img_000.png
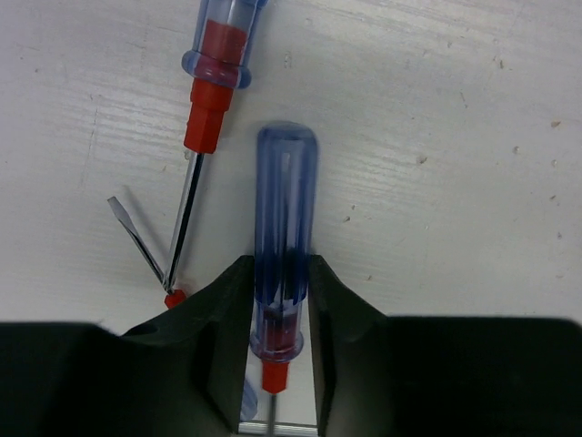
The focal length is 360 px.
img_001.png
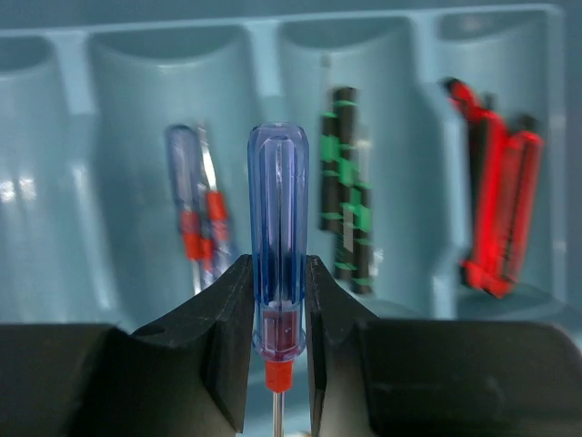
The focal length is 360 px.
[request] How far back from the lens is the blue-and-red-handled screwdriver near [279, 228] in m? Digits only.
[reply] 0.127
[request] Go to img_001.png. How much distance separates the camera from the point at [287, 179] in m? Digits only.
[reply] 0.121
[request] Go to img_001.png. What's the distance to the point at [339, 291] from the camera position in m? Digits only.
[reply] 0.100
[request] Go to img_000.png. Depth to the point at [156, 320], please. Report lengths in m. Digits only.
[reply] 0.081
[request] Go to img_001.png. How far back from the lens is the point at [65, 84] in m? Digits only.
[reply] 0.214
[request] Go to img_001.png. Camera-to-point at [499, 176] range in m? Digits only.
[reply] 0.283
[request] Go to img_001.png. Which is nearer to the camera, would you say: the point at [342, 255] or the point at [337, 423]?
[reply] point at [337, 423]
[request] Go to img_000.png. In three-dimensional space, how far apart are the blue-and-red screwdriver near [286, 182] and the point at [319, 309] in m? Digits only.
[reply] 0.051
